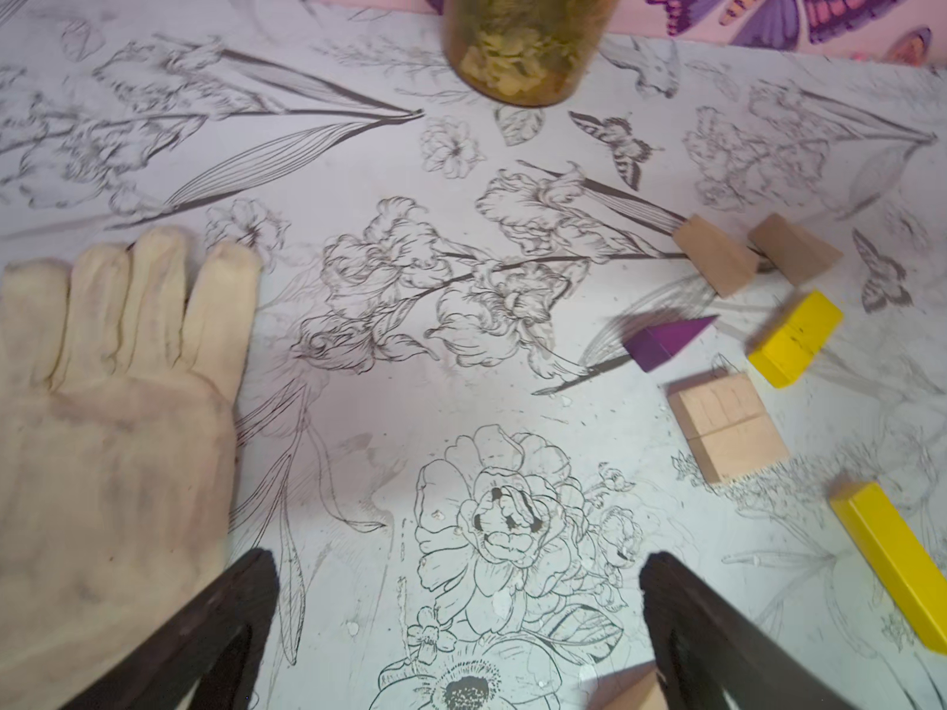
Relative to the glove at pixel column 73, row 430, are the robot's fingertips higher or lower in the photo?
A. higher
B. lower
B. lower
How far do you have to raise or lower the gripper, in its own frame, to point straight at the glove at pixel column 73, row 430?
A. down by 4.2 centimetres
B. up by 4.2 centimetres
A. down by 4.2 centimetres
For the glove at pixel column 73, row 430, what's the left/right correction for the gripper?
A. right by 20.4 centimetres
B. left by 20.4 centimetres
B. left by 20.4 centimetres
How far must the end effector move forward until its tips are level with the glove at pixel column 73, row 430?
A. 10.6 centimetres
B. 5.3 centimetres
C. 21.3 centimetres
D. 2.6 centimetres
A. 10.6 centimetres
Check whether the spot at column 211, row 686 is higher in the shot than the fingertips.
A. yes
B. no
B. no
